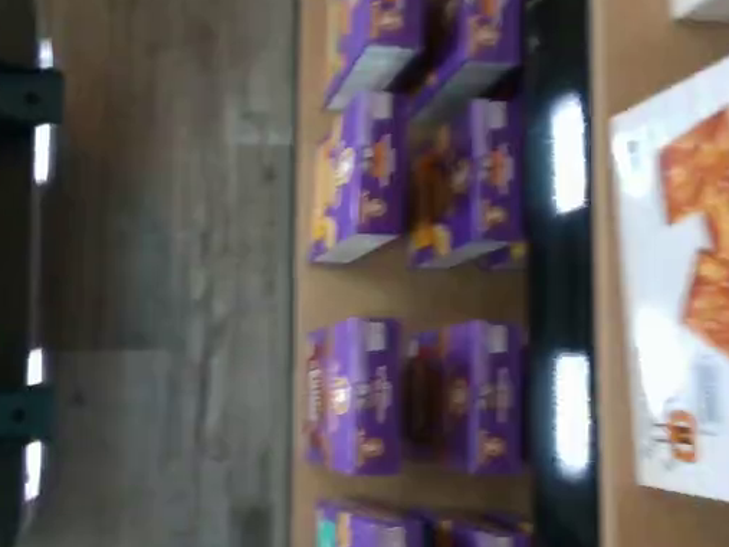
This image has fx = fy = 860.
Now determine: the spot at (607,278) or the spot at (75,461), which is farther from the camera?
spot at (75,461)
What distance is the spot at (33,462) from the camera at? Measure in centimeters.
65
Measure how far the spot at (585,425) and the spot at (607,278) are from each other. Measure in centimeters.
6
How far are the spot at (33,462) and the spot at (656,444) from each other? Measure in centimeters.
49
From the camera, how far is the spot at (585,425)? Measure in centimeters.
35
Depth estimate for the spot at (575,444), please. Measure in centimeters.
35
